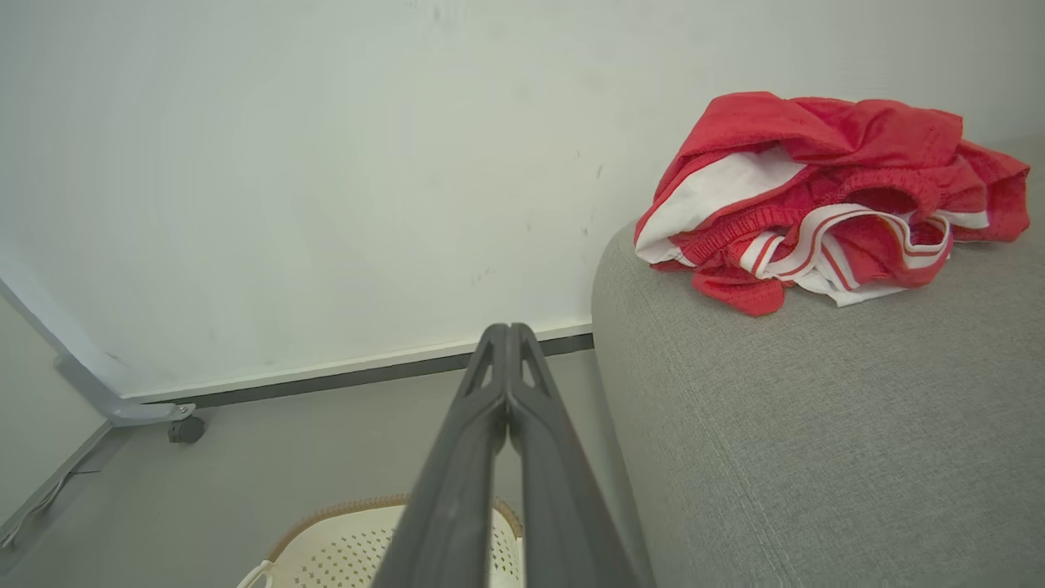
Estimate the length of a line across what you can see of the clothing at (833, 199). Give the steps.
Actual size ≈ 14.2 cm
Endpoints: (827, 294), (840, 100)
Apparent size = sqrt((840 - 827)^2 + (294 - 100)^2) = 194 px
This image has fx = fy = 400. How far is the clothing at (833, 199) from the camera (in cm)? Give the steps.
Depth = focal length * actual size / apparent size = 400 * 14.2 / 194 = 29.3 cm
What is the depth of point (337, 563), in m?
0.50
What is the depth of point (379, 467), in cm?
69.6
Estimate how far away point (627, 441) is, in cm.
40.3
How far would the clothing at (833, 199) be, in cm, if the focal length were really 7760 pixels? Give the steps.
Depth = focal length * actual size / apparent size = 7760 * 14.2 / 194 = 568.0 cm
